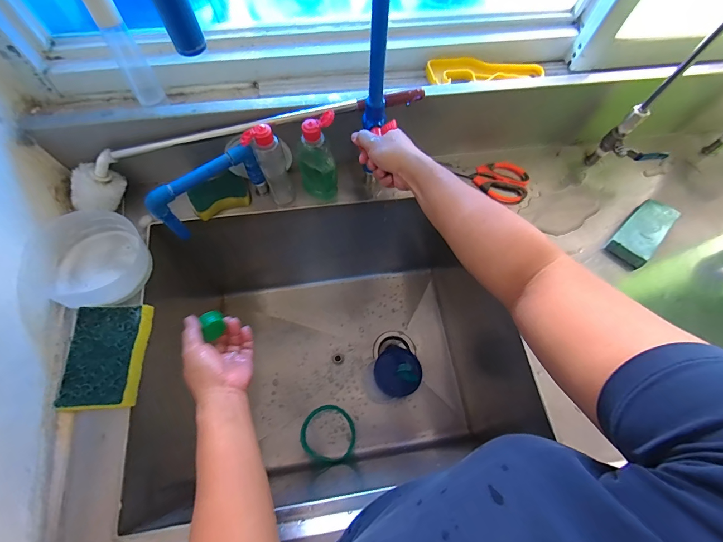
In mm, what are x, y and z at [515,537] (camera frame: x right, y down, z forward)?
(98, 169, 213)

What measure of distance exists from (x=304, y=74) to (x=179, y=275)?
55.3 centimetres

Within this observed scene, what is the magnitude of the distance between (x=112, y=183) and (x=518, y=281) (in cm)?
64.0

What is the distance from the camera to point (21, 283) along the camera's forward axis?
0.469 meters

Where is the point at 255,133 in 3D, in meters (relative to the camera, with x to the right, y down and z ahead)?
(-0.155, -0.201, 0.493)

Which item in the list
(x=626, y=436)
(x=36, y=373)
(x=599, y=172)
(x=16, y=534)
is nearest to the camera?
(x=626, y=436)

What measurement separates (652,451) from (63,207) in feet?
2.667

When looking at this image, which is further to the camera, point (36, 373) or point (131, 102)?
point (131, 102)

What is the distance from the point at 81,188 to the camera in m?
0.545

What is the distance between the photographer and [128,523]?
0.444 m

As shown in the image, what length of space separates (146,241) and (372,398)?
2.028ft

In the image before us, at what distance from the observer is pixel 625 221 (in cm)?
64.0

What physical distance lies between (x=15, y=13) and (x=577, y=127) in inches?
37.68

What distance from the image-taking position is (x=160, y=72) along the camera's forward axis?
540 mm

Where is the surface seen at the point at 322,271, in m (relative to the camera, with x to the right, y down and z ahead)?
(-0.178, 0.001, 1.526)

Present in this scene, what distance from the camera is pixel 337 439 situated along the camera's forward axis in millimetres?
822

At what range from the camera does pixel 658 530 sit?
172mm

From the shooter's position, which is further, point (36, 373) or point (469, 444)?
point (469, 444)

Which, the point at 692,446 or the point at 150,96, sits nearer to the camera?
the point at 692,446

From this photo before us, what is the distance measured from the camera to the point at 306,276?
1537mm

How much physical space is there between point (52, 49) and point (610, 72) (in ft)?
3.023

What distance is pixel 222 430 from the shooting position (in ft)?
1.248

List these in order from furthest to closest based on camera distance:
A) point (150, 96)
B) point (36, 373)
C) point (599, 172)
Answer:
point (599, 172), point (150, 96), point (36, 373)
